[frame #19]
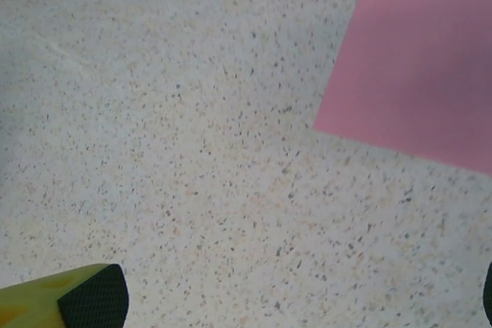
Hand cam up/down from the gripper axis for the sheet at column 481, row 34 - up
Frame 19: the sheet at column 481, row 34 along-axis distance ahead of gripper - 0.163 meters
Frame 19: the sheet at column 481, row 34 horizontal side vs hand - right
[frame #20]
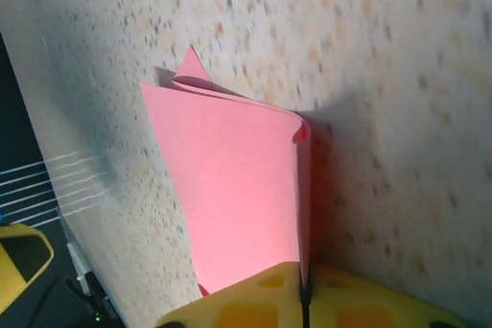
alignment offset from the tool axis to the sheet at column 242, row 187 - 0.018 meters to the left, then 0.012 meters up
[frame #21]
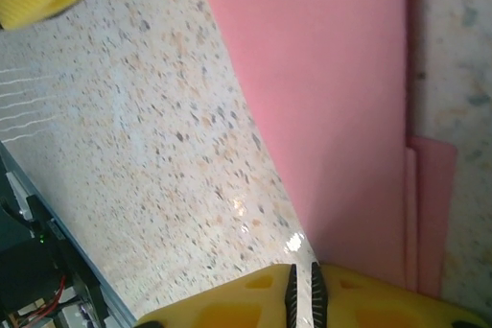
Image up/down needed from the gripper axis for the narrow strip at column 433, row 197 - up
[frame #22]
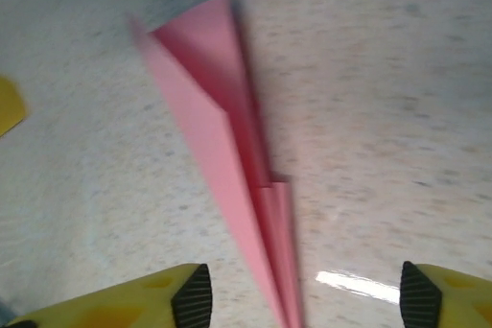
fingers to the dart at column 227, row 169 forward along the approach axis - 0.105 meters
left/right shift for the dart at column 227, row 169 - 0.041 meters to the left
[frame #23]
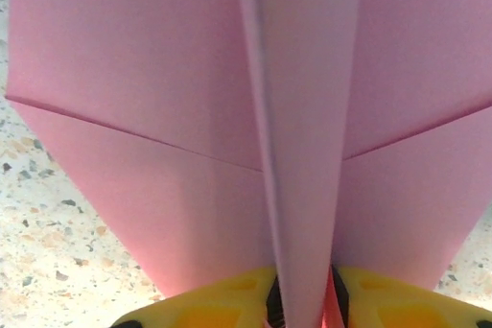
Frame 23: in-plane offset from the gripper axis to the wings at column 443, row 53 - 0.026 meters to the right, then 0.056 meters up
